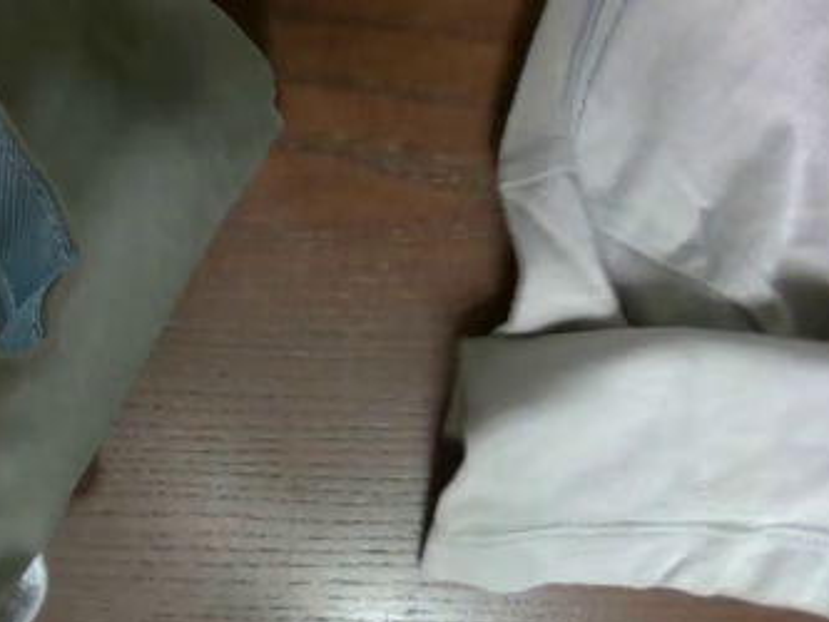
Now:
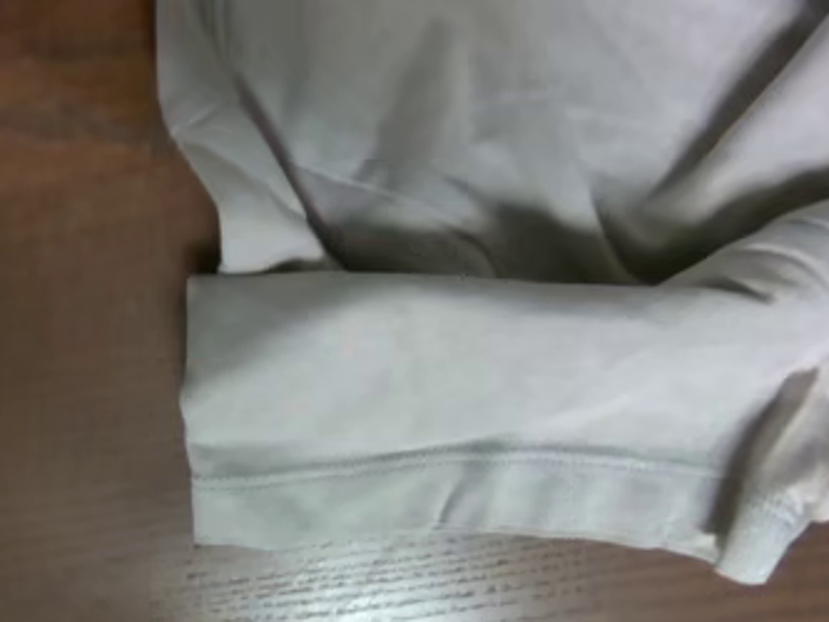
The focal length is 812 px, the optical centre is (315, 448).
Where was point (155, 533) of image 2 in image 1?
[387, 564]
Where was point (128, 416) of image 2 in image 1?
[391, 449]
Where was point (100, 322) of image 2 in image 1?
[388, 355]
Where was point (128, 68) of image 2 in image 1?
[476, 121]
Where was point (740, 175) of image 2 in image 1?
out of view
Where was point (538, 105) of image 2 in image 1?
out of view
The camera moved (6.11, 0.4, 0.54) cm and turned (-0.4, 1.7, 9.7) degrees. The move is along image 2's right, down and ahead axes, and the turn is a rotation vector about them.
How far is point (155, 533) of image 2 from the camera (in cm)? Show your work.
Match in image 1: (387, 564)
Lens distortion: small
With the camera's turn undone = (387, 564) rotated by (0.4, -1.7, -9.7) degrees = (381, 546)
Shift in x = 381 - 155 = 226 px
Pixels from centre = 381 - 315 = 66 px
Depth = (focal length * move right - pixels from centre * move ahead) / shift = (812 * 6.11 - 66 * 0.54) / 226 = (4961.32 - 35.64) / 226 = 4925.68 / 226 = 21.8 cm
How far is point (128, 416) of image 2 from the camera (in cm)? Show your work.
Match in image 1: (391, 449)
Lens distortion: small
With the camera's turn undone = (391, 449) rotated by (0.4, -1.7, -9.7) degrees = (365, 433)
Shift in x = 365 - 128 = 237 px
Pixels from centre = 365 - 315 = 50 px
Depth = (focal length * move right - pixels from centre * move ahead) / shift = (812 * 6.11 - 50 * 0.54) / 237 = (4961.32 - 27) / 237 = 4934.32 / 237 = 20.8 cm
